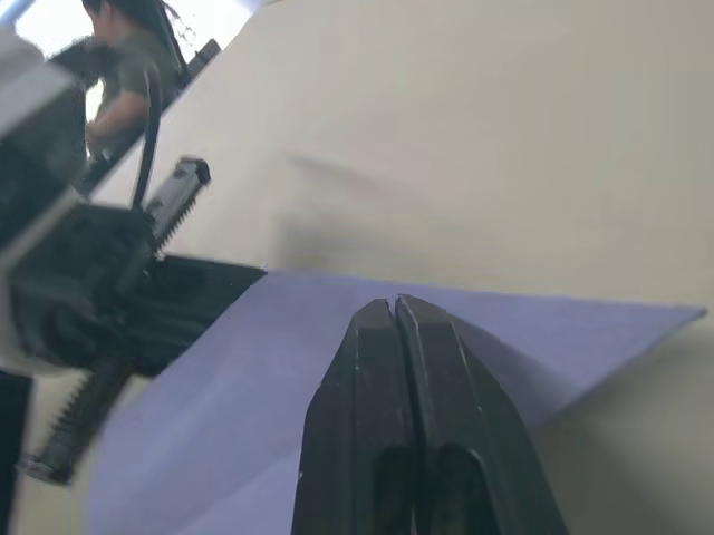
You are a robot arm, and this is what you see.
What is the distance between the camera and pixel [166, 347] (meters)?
0.13 meters
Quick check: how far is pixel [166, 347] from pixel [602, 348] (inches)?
5 inches
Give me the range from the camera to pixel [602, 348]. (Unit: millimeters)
78 millimeters
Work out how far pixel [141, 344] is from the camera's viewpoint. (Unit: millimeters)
134 millimeters
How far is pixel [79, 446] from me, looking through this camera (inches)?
5 inches
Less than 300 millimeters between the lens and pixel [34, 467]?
Yes
